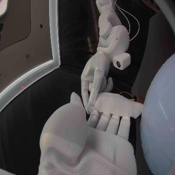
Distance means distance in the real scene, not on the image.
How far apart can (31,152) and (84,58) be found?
4.426ft

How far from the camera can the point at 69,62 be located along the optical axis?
1415 mm

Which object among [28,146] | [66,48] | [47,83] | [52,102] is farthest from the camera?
[66,48]

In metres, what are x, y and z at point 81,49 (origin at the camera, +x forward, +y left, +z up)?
(1.171, 0.101, 0.588)

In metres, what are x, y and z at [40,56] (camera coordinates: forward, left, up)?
(1.009, 0.925, 0.527)

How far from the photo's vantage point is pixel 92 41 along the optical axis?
1018 millimetres

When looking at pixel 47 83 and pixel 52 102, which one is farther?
pixel 47 83

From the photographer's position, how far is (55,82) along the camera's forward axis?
3.301ft

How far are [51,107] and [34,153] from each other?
435 mm

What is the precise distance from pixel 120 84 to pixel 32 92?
1457 millimetres

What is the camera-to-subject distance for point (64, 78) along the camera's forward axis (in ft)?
3.639

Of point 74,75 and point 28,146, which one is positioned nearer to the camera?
point 28,146

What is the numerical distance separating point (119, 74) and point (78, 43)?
86.3cm

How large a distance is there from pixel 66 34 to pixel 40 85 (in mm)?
1001

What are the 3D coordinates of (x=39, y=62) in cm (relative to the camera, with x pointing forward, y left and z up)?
(103.5, 95.0, 43.3)

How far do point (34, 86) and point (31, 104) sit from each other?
409mm

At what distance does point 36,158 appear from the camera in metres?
0.258

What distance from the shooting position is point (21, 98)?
0.671m

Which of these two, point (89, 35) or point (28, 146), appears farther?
point (89, 35)

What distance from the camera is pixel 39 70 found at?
3.485 ft

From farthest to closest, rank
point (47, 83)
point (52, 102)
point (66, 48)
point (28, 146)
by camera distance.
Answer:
1. point (66, 48)
2. point (47, 83)
3. point (52, 102)
4. point (28, 146)

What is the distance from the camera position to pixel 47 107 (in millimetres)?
630

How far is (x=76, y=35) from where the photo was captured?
1.101 metres
